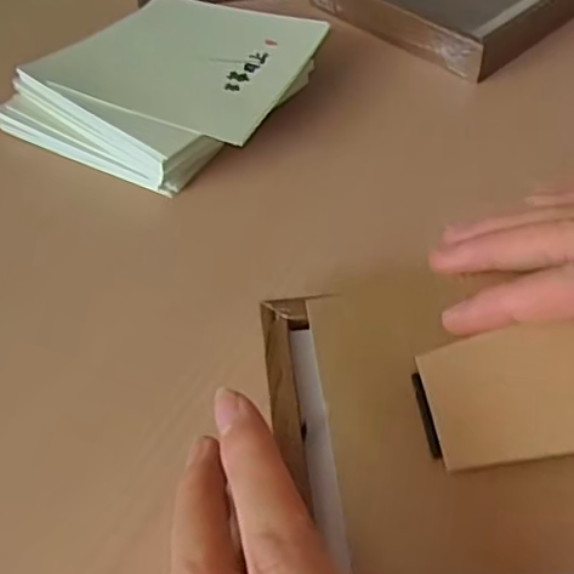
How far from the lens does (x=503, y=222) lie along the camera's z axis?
0.243 m

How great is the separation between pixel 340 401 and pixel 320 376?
0.011 meters

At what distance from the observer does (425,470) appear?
20.2cm

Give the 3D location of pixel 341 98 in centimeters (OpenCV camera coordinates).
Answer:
(2.7, -9.3, 36.0)

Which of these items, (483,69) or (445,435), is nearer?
(445,435)

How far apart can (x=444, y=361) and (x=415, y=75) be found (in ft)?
0.732

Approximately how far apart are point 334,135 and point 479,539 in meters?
0.213

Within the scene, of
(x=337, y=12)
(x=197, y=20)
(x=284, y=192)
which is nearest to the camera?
(x=284, y=192)

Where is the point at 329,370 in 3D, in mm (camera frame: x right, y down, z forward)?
(13, 26, 229)

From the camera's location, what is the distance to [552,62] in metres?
0.447

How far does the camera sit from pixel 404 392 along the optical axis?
219mm

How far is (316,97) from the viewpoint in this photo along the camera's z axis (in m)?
0.355

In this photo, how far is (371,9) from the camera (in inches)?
15.60

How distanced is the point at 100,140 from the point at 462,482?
21.9 centimetres

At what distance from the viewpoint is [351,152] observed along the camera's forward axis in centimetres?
34.7

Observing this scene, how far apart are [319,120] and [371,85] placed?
0.046m

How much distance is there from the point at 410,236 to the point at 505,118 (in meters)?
0.159

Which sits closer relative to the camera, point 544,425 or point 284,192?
point 544,425

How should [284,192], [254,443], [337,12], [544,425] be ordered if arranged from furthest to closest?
[337,12]
[284,192]
[544,425]
[254,443]

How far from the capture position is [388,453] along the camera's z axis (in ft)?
0.682

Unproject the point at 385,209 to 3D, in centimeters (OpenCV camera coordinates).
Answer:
(4.6, -3.6, 34.0)

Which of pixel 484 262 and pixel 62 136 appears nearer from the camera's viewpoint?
pixel 484 262

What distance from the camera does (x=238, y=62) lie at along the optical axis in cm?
34.8
